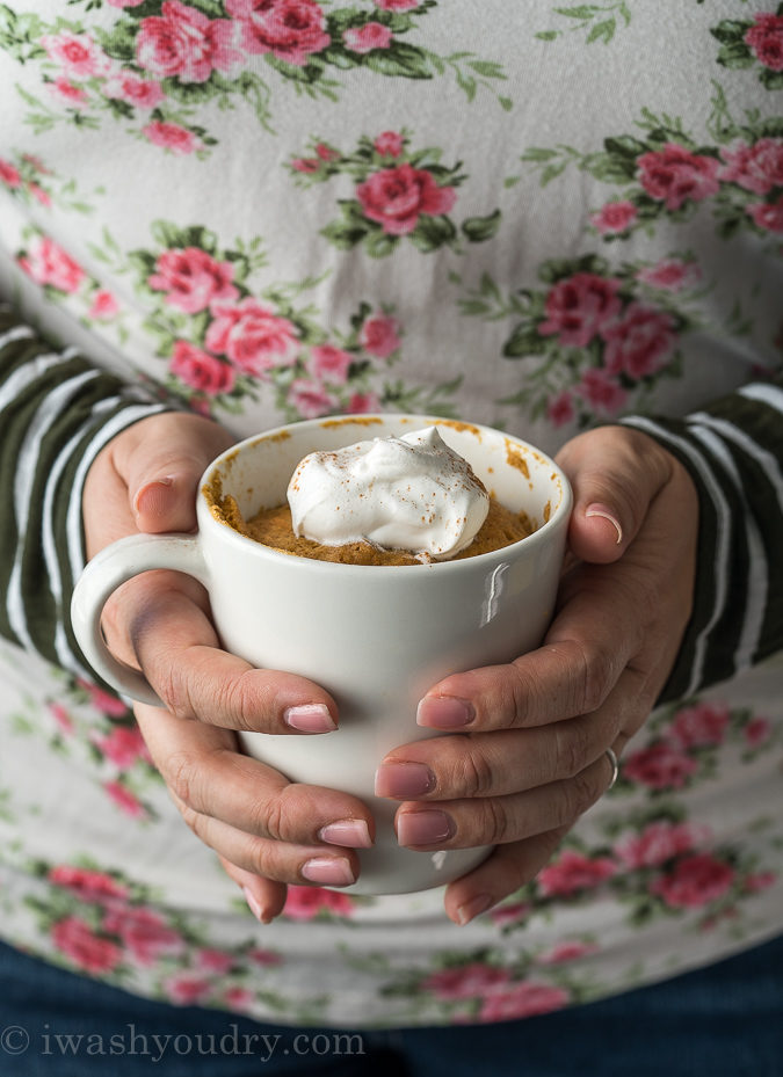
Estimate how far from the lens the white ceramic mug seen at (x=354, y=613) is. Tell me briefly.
The white ceramic mug seen at (x=354, y=613) appears at a camera distance of 33.8 cm.
